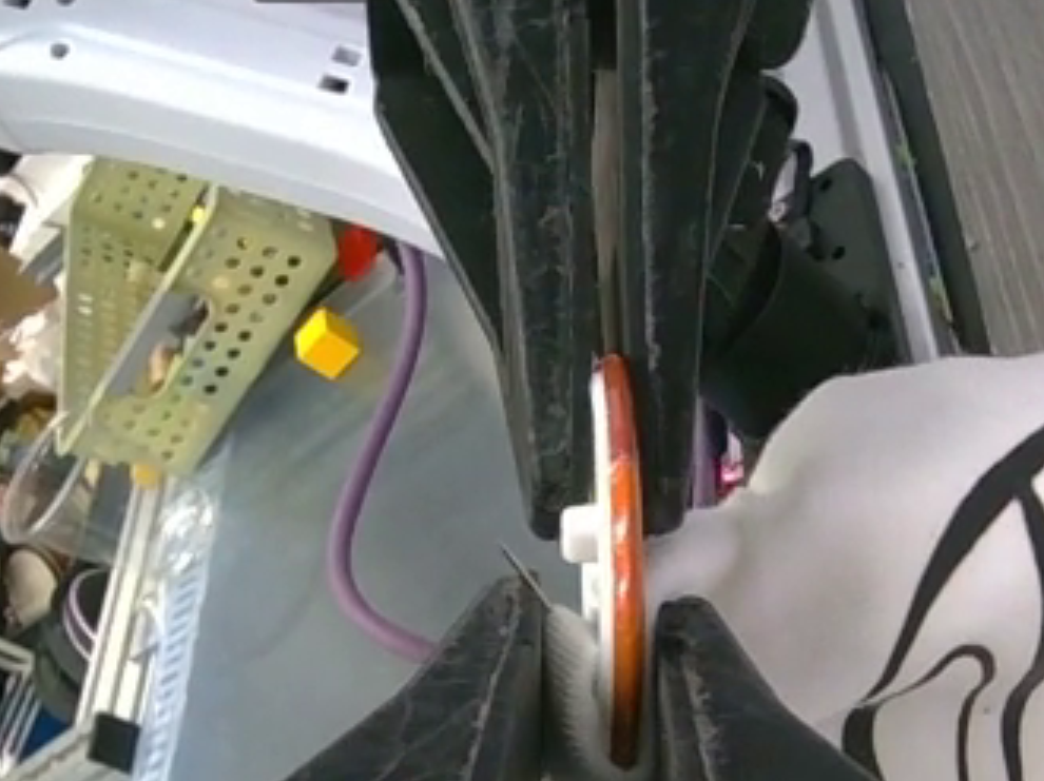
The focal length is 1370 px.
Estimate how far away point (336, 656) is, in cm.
65.0
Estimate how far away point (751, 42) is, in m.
0.191
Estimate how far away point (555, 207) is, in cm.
13.8
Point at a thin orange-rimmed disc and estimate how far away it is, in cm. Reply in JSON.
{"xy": [621, 482], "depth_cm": 13.2}
